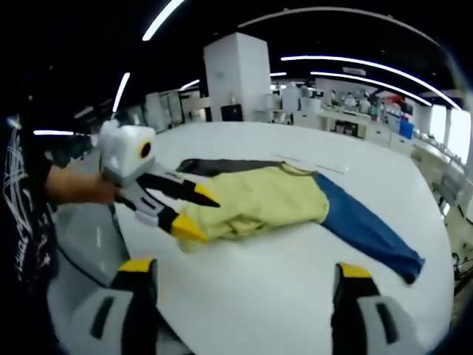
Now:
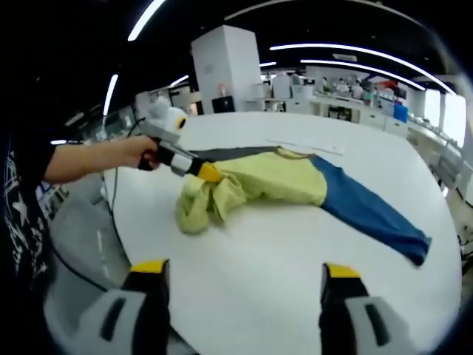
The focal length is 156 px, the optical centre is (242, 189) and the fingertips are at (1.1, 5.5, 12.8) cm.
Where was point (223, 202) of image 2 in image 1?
[225, 215]
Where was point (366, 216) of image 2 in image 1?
[365, 235]
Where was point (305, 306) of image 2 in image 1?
[303, 316]
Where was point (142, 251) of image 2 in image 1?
[144, 250]
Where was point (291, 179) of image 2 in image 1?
[294, 195]
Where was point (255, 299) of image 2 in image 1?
[254, 307]
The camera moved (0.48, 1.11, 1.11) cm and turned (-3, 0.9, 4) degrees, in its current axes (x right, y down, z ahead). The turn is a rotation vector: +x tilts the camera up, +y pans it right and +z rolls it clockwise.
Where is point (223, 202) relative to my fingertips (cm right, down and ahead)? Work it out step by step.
Same point in image 1: (225, 215)
Lens distortion: small
Corrected for the turn = (225, 215) rotated by (3, -0.9, -4) degrees = (224, 208)
Parallax in y = 208 - 202 = 6 px, too small to triangulate
Depth ≈ 26.9 cm
Right of the camera = (x - centre x) × depth / focal length = (223 - 242) × 26.9 / 156 = -3.3 cm
Down from the camera = (y - centre y) × depth / focal length = (202 - 189) × 26.9 / 156 = 2.2 cm
Offset = (right, down, depth) - fingertips = (-3.3, 2.2, 26.9) - (1.1, 5.5, 12.8) = (-4.4, -3.3, 14.1) cm
Between the fingers? no
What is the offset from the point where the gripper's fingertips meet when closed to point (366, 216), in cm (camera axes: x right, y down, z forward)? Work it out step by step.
Same point in image 1: (365, 235)
Lens distortion: too large to triangulate
Depth ≈ 22.3 cm
Right of the camera ≈ 23.3 cm
Down from the camera ≈ 5.0 cm
Offset = (right, down, depth) - fingertips = (23.3, 5.0, 22.3) - (1.1, 5.5, 12.8) = (22.2, -0.5, 9.5) cm
Between the fingers? no
